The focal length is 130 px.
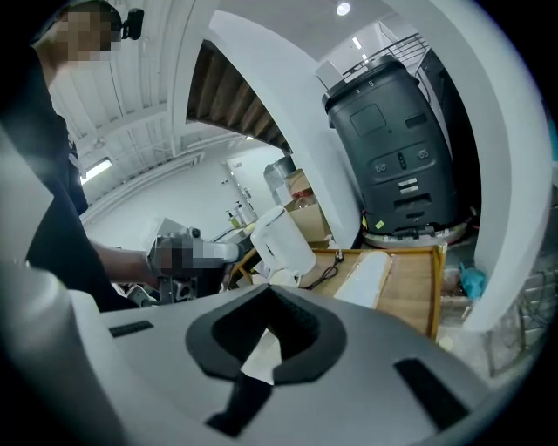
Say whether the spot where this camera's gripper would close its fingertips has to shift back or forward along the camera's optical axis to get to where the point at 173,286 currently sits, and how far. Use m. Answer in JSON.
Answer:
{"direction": "forward", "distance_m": 0.053}

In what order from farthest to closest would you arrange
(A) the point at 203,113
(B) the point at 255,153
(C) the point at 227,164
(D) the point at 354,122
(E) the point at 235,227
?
(B) the point at 255,153, (C) the point at 227,164, (A) the point at 203,113, (E) the point at 235,227, (D) the point at 354,122

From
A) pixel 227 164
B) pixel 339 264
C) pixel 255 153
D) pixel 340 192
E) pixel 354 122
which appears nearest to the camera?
pixel 339 264

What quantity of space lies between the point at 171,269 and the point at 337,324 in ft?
0.666

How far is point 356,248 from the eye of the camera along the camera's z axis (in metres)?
0.865

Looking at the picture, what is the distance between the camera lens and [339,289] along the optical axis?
1.004 feet

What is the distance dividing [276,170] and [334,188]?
4.387 ft

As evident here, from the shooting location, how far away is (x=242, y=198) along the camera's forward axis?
342.0 cm

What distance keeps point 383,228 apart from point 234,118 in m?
2.471

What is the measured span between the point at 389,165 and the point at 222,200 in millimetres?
3244

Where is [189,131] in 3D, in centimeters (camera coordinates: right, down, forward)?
(-142.6, -156.0, 175.3)

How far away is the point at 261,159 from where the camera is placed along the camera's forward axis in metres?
3.768

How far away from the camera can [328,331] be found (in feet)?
0.166

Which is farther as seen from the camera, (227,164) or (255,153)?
(255,153)

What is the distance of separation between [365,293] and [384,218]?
2.092ft

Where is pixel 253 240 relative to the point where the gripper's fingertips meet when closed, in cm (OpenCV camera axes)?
(-5.7, 0.4, 30.2)

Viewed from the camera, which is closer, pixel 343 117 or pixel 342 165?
pixel 343 117

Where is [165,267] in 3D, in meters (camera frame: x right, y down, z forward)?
(-0.153, 0.064, 0.150)

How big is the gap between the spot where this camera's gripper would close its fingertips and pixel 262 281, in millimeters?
479

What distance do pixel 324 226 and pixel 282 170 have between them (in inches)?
53.62

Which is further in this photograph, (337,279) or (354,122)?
(354,122)

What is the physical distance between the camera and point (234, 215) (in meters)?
1.237

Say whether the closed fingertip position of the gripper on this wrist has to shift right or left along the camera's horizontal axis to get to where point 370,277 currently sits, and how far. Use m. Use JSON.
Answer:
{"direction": "right", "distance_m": 0.252}

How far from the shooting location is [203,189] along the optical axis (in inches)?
116.04

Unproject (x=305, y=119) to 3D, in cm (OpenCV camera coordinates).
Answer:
(20.7, -66.9, 71.7)

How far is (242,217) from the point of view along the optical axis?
39.76 inches

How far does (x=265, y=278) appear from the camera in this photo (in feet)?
1.782
